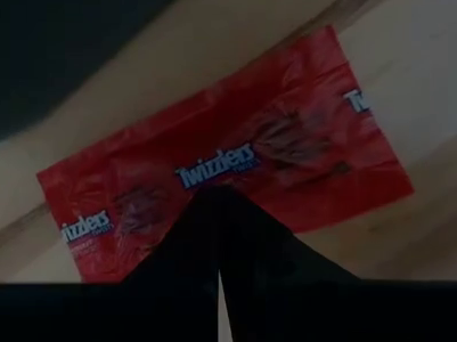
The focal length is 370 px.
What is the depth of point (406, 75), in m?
0.108
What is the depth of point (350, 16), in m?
0.112
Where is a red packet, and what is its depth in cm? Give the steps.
Location: (274, 135)
Edge pixels: (73, 251), (368, 109)
Apparent size = √((368 - 73)² + (251 - 109)²) = 327 px
Actual size ≈ 11.1 cm
Distance from the camera = focal length · actual size / apparent size = 370 · 11.1 / 327 = 12.6 cm
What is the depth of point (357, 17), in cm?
11.2
